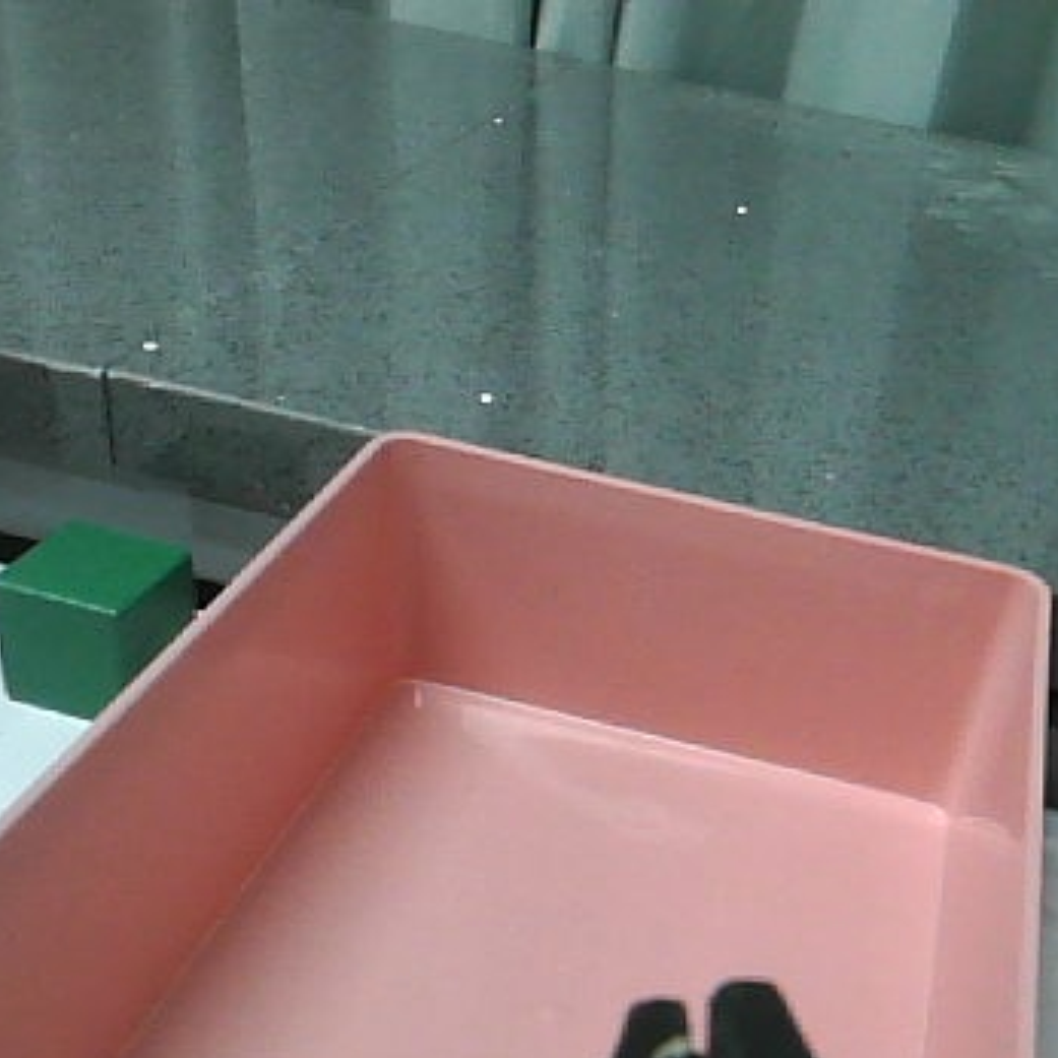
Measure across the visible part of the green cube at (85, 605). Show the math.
Physical size ≈ 7.1 cm
Edges: (7, 684), (151, 540)
Apparent size = √((151 - 7)² + (684 - 540)²) = 204 px
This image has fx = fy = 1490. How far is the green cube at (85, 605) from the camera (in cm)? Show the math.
Distance from the camera = focal length · physical size / apparent size = 1490 · 7.1 / 204 = 51.9 cm
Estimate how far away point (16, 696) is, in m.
0.541
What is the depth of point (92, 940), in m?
0.384
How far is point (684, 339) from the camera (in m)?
0.665
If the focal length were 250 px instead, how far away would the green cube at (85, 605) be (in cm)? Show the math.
Distance from the camera = focal length · physical size / apparent size = 250 · 7.1 / 204 = 8.7 cm
